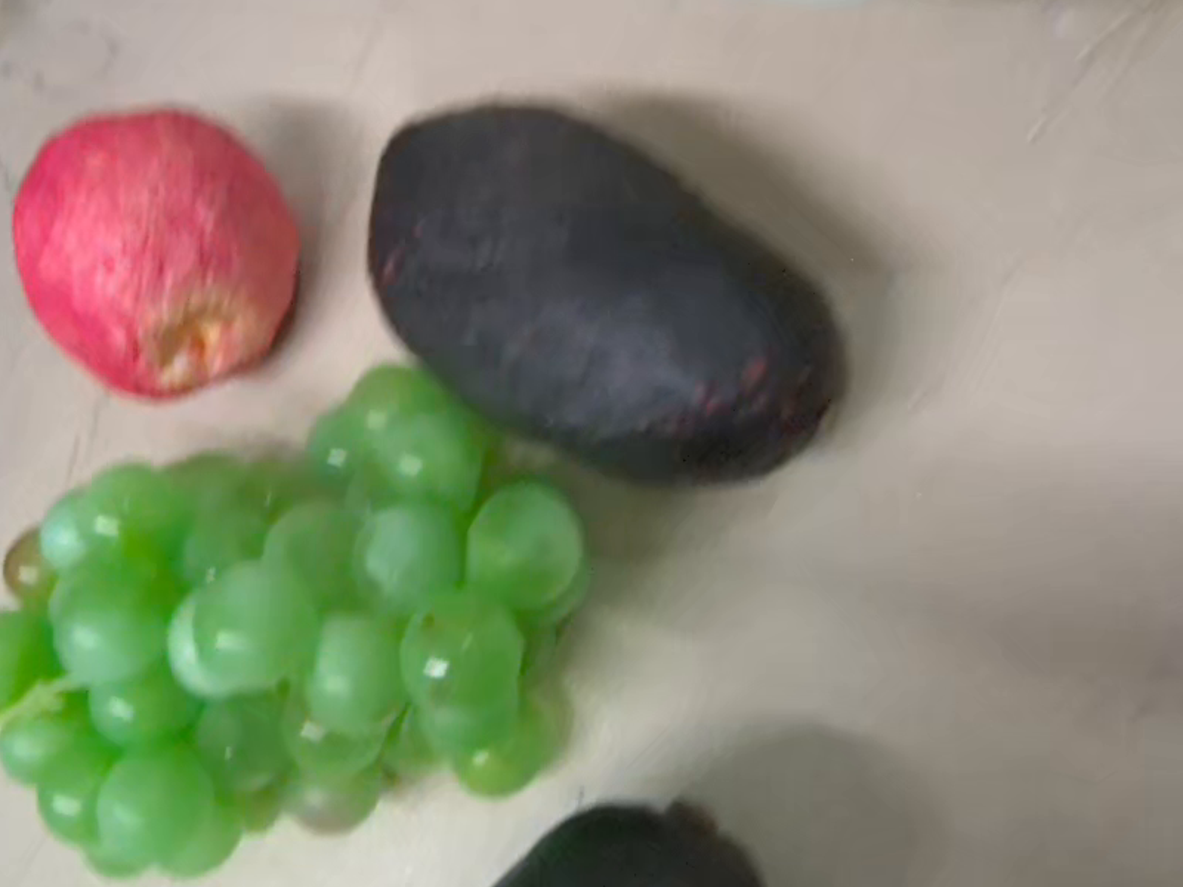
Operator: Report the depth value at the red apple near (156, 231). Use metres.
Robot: 0.202m
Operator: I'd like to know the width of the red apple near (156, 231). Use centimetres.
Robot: 5.5cm
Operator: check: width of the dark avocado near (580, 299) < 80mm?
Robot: yes
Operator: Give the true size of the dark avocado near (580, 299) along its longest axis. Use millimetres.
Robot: 86mm
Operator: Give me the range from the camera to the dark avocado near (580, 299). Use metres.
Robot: 0.154m
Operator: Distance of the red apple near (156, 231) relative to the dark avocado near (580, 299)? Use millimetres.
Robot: 102mm
